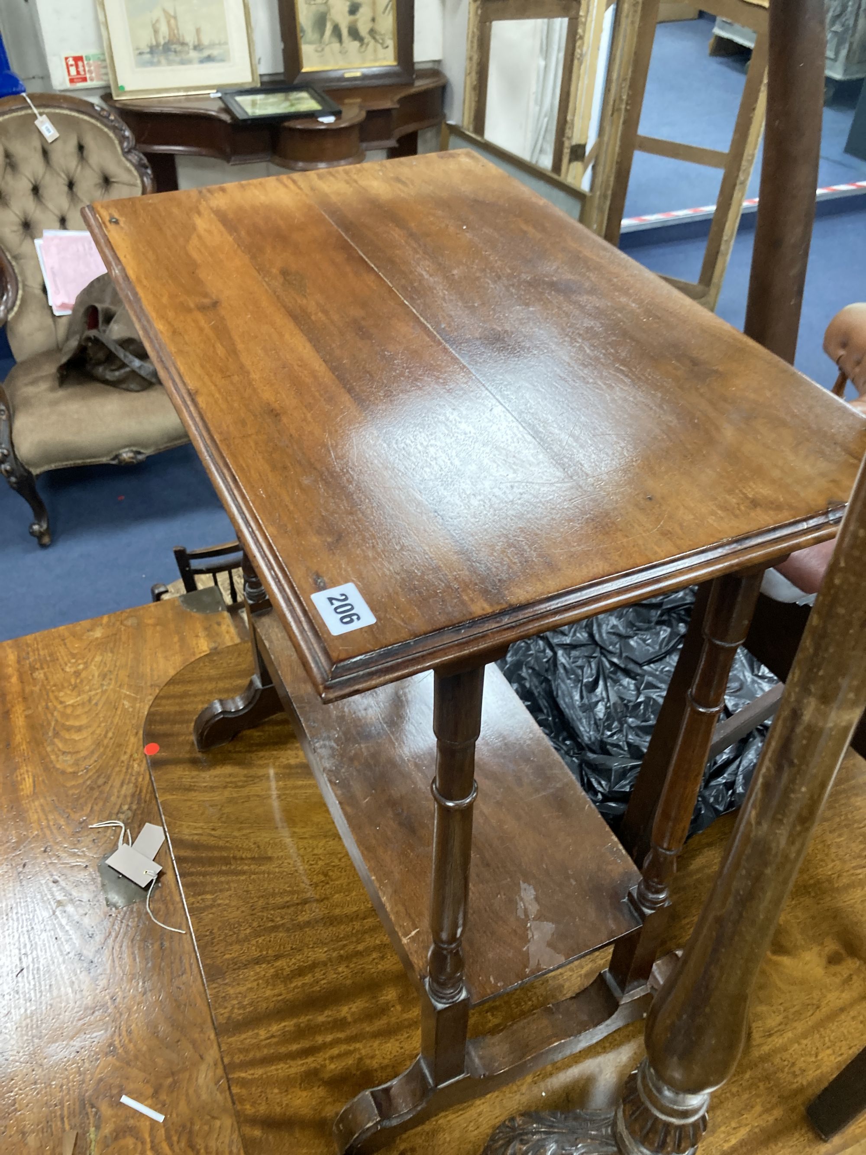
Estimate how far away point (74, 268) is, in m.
2.69
